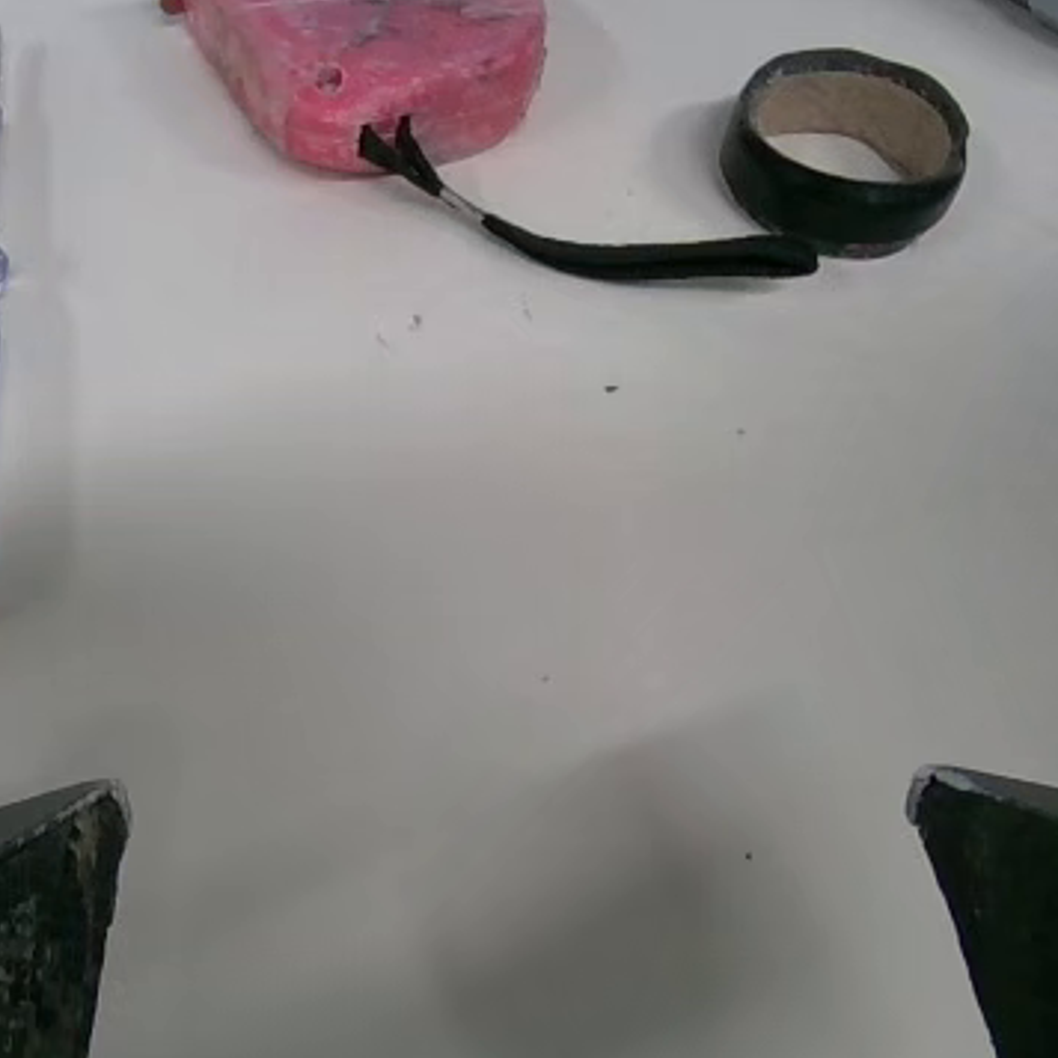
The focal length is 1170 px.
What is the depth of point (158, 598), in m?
0.14
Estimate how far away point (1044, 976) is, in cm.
8.4
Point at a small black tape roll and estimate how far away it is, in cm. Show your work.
Pixel: (866, 99)
Endpoints: (733, 116), (955, 190)
Apparent size = √((955 − 733)² + (190 − 116)²) = 234 px
Real size ≈ 3.8 cm
Distance from the camera = focal length × real size ÷ apparent size = 1170 × 3.8 ÷ 234 = 19.0 cm
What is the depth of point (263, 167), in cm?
19.1
